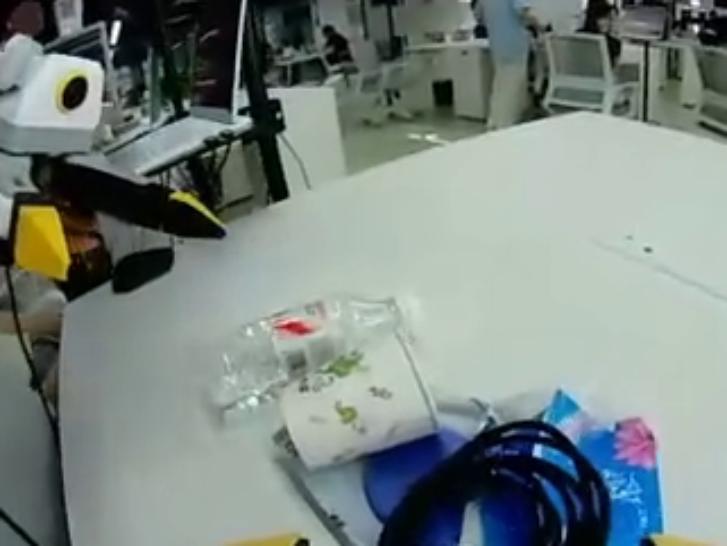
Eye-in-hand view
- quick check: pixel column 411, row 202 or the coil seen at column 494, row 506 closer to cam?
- The coil seen at column 494, row 506 is in front.
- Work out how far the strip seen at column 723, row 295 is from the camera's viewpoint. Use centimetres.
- It's 35.3 cm away.
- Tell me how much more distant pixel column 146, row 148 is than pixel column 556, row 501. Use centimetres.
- Roughly 52.3 cm.
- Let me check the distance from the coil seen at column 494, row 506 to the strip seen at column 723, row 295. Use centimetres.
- It comes to 32.0 cm.
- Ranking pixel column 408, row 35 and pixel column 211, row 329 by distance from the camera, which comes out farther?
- Pixel column 408, row 35 is farther.
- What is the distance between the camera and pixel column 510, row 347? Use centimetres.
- Around 35.7 cm.
